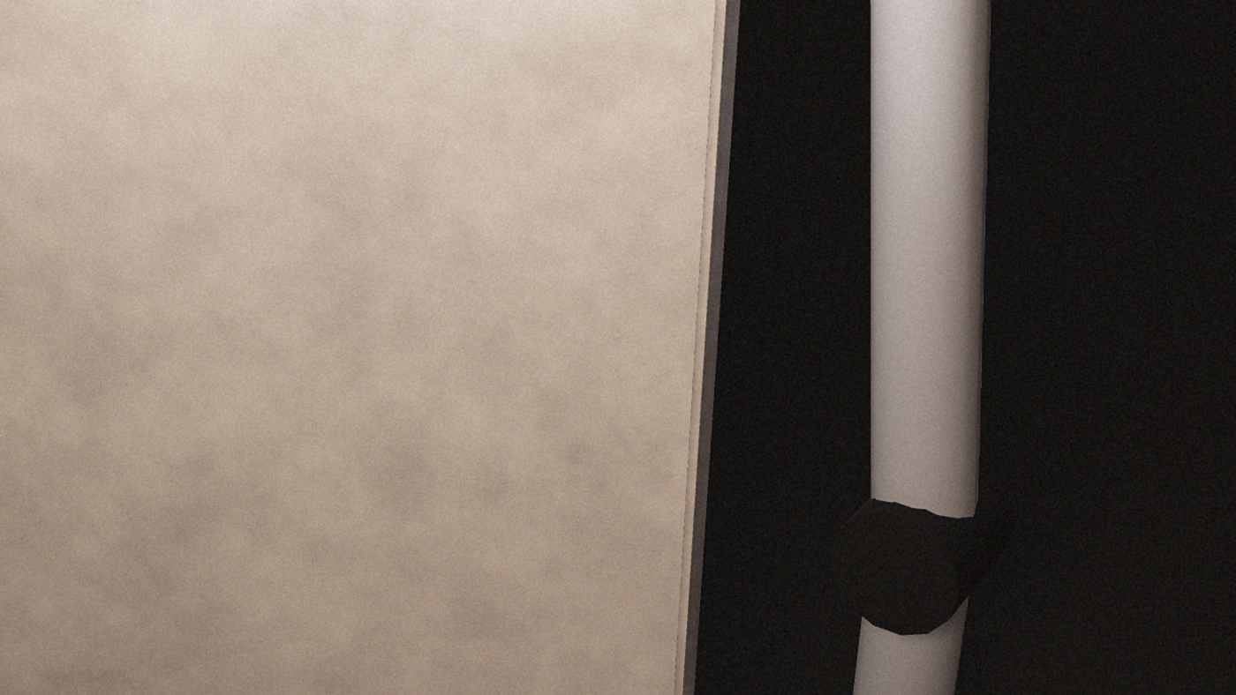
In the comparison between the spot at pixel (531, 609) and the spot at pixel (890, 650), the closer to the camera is the spot at pixel (531, 609).
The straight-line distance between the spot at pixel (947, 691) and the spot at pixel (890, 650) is 0.06 meters.
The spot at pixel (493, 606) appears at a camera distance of 1.04 meters.
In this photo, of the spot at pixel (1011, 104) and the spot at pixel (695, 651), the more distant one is the spot at pixel (1011, 104).
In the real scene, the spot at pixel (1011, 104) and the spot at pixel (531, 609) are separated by 1.79 meters, point to point.
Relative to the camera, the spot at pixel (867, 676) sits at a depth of 1.30 meters.
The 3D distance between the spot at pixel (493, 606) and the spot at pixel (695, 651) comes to 0.30 meters.
